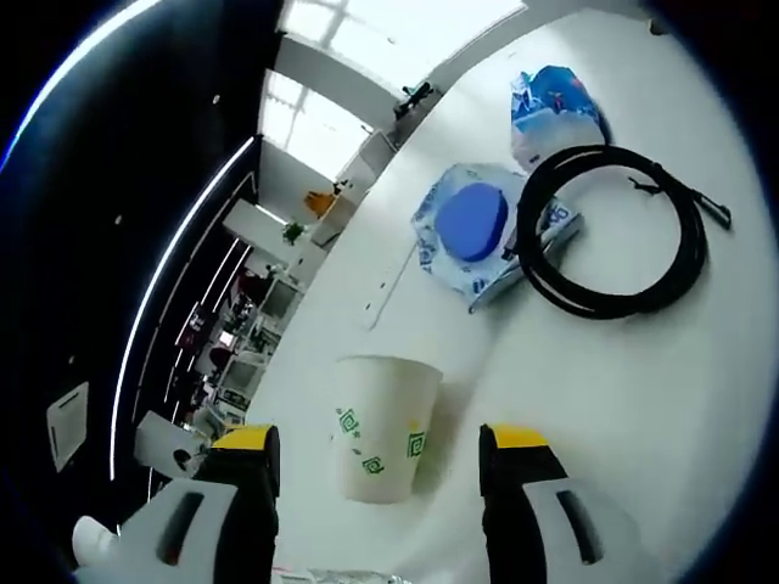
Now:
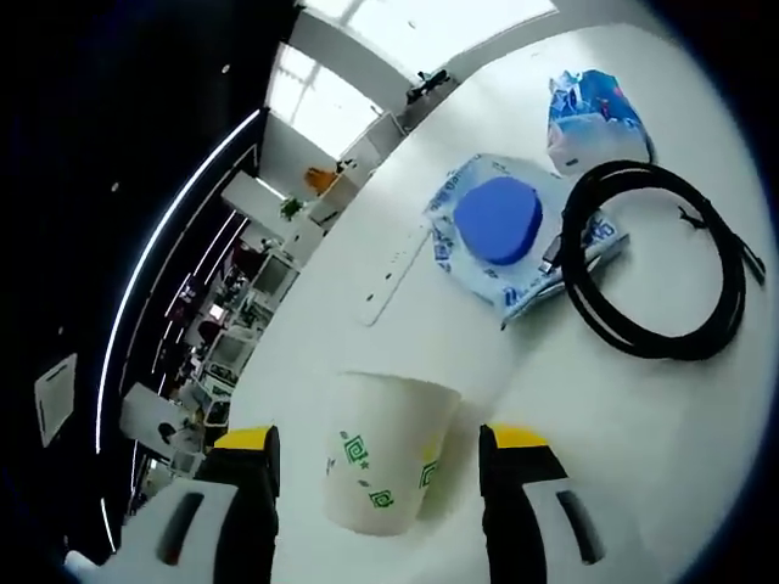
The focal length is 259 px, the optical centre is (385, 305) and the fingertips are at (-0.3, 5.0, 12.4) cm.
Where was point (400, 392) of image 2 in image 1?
[387, 369]
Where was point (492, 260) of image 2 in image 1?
[466, 258]
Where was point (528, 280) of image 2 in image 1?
[497, 270]
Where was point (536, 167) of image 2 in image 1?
[502, 169]
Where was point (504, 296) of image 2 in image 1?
[472, 285]
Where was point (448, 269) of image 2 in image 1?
[430, 271]
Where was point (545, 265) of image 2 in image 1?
[508, 254]
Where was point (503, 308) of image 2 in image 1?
[471, 296]
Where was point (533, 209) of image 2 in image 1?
[498, 208]
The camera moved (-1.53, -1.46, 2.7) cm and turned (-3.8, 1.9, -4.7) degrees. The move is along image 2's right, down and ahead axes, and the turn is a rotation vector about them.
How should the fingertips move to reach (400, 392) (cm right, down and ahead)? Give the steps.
Match in image 1: (387, 369)
Lens distortion: small
Without the rotation = (387, 369) rotated by (3.8, -1.9, 4.7) degrees = (374, 351)
Disparity in y = 351 - 392 = -41 px
Pixels from centre = 351 - 305 = 46 px
Depth = (focal length * move down - pixels from centre * move ahead) / disparity = (259 * (-1.46) - 46 * 2.7) / (-41) = (-378.14 - 124.2) / (-41) = -502.34 / (-41) = 12.3 cm
Right of the camera ~ 0.7 cm
Down from the camera ~ 4.3 cm
From the fingertips = (right, down, depth) - fingertips = (0.7, 4.3, 12.3) - (-0.3, 5.0, 12.4) = (1.0, -0.7, -0.1) cm
Between the fingers? yes
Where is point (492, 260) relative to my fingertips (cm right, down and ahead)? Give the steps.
Match in image 1: (466, 258)
Lens distortion: too large to triangulate
Depth by eye ~ 18.1 cm
Right of the camera ~ 8.0 cm
Down from the camera ~ -3.3 cm
From the fingertips = (right, down, depth) - fingertips = (8.0, -3.3, 18.1) - (-0.3, 5.0, 12.4) = (8.3, -8.3, 5.7) cm
Between the fingers? no
